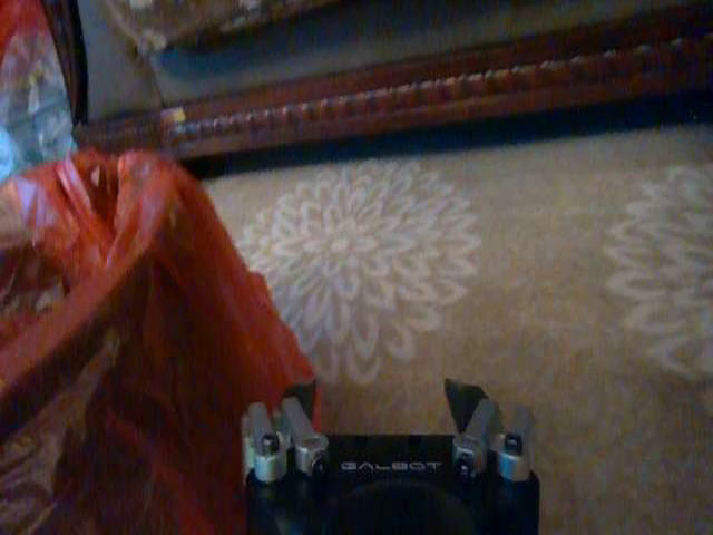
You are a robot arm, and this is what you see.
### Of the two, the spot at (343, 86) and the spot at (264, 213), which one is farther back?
the spot at (264, 213)

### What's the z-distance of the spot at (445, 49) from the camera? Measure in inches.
22.9 inches

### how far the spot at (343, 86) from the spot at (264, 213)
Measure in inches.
9.8 inches

